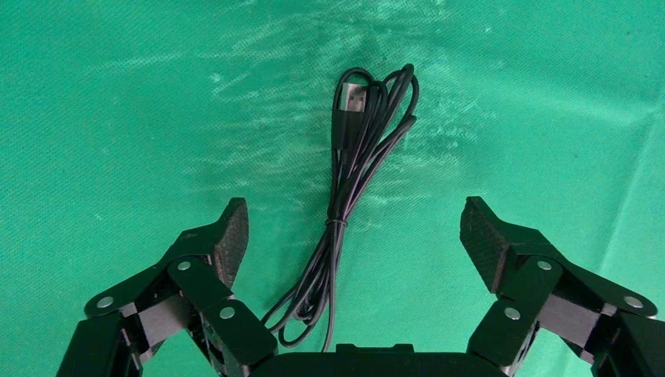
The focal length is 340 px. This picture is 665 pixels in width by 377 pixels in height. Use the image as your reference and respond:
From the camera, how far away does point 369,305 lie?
0.621 ft

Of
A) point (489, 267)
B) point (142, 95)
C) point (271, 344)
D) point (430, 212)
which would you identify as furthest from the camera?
point (430, 212)

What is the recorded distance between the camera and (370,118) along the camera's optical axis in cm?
15.7

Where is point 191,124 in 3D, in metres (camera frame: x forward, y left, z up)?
(0.153, 0.064, 0.030)

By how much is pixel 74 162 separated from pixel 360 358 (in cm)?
15.3

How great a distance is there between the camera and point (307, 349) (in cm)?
18.9

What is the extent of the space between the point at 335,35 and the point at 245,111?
0.053 metres

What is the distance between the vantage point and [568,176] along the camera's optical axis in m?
0.189

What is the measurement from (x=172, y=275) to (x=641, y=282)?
0.886 ft

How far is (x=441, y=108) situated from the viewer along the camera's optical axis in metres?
0.169

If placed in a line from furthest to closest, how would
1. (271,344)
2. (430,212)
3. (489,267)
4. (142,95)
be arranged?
1. (430,212)
2. (142,95)
3. (489,267)
4. (271,344)

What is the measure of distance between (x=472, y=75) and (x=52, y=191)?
0.665 ft

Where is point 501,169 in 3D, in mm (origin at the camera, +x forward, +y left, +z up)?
(182, -89, 12)

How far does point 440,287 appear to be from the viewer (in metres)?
0.193

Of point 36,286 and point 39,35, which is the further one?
point 36,286

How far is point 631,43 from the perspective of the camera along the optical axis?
0.176 m

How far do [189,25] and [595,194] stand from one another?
0.229 m

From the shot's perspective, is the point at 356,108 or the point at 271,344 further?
the point at 356,108

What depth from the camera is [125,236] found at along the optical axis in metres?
0.161

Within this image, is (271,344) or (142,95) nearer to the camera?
(271,344)

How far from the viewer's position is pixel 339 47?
6.10 inches

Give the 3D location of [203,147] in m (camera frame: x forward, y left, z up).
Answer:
(0.156, 0.060, 0.021)

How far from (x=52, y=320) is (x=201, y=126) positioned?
121mm
